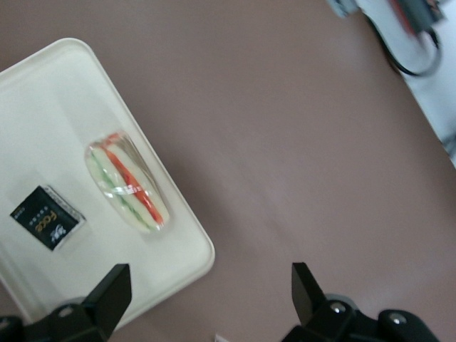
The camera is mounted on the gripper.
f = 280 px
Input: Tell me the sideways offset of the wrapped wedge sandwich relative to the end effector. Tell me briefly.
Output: About 12 centimeters to the left.
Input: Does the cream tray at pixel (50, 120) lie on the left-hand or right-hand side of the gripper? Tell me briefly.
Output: The cream tray? left.
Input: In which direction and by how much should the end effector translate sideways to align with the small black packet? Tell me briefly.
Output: Best guess: 23 centimeters to the left.
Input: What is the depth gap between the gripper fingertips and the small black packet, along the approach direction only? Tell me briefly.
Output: Around 20 centimeters forward.
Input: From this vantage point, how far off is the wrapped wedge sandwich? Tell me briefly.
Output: 34 centimeters or so.
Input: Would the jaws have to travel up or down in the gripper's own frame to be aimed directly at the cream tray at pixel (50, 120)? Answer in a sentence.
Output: It's up in the gripper's frame.
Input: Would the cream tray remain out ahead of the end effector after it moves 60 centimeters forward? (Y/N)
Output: N.
